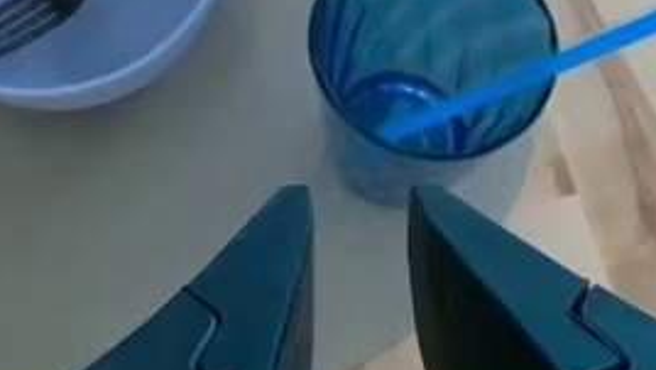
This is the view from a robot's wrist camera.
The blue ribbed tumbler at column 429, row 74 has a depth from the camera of 37.4 centimetres.
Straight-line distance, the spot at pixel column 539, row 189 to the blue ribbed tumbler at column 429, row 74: 7.6 centimetres.
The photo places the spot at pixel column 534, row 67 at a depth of 27.5 centimetres.
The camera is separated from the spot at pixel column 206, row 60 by 39.4 centimetres.
